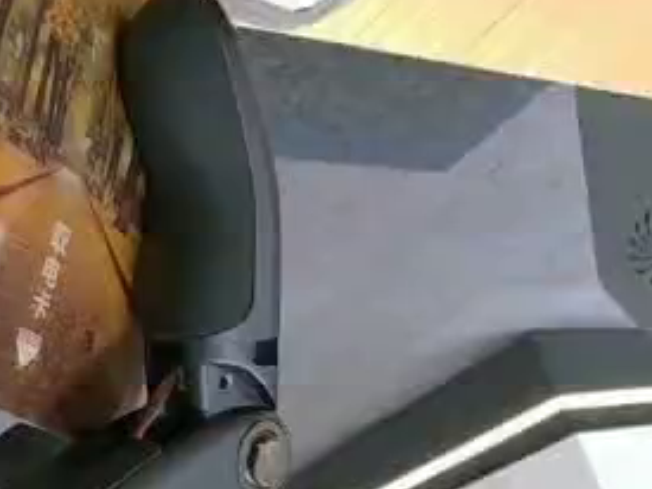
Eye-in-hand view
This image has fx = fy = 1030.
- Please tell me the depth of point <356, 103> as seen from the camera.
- 65.3 inches
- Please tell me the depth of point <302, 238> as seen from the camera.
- 80.2 inches
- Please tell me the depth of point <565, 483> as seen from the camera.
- 118.3 inches
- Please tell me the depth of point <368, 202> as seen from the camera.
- 78.1 inches
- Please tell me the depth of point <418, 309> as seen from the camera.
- 102.9 inches
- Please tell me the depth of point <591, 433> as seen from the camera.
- 118.9 inches
